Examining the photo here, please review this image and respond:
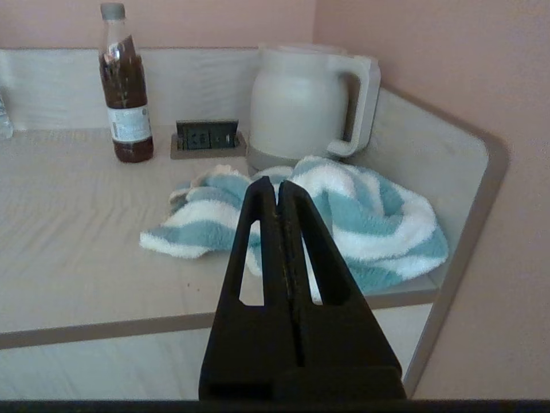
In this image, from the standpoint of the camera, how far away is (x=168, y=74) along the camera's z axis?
714mm

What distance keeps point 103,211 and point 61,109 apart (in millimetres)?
363

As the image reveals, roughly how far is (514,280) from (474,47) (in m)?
0.212

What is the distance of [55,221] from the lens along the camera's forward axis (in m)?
0.442

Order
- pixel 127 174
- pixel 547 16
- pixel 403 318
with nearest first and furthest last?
pixel 547 16, pixel 403 318, pixel 127 174

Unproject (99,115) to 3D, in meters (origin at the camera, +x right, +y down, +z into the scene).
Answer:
(-0.356, -0.185, 0.716)

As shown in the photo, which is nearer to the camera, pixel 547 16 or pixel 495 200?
pixel 547 16

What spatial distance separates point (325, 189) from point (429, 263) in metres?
0.124

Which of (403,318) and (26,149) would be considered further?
(26,149)

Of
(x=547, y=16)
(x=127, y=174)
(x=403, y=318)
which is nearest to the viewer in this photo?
(x=547, y=16)

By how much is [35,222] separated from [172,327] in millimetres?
249

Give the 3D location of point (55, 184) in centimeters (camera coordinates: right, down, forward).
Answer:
(-32.9, -3.3, 52.2)

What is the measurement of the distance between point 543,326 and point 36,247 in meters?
0.496

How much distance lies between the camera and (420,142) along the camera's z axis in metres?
0.401

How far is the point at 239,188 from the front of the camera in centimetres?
43.3

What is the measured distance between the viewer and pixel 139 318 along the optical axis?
32.2cm

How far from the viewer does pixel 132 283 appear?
14.12 inches

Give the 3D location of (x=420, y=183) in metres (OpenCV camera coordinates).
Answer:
(0.155, -0.024, 0.404)

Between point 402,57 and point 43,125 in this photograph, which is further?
point 43,125

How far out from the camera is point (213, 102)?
2.500 feet

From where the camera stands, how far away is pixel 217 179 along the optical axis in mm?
447

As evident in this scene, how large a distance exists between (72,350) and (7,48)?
0.613 meters

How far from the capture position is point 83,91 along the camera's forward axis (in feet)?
2.258
